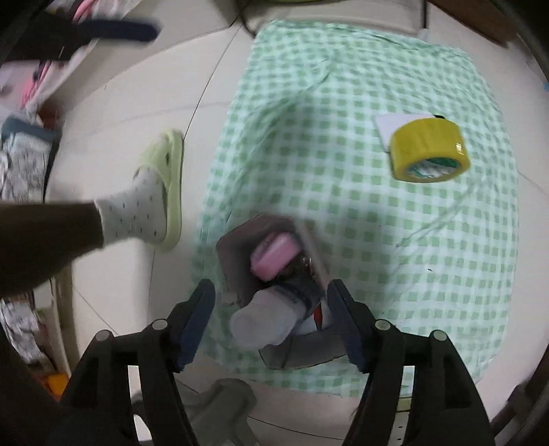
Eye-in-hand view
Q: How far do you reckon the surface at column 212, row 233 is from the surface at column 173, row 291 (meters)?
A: About 0.141 meters.
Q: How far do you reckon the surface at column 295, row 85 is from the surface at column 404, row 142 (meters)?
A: About 0.237 meters.
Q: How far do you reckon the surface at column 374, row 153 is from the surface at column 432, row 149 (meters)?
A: About 0.120 meters.
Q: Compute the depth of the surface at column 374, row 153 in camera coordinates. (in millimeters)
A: Depth: 280 millimeters.
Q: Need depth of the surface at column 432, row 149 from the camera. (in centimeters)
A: It's 16.5 centimeters away.
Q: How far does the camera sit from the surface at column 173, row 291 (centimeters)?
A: About 35.4 centimeters from the camera.
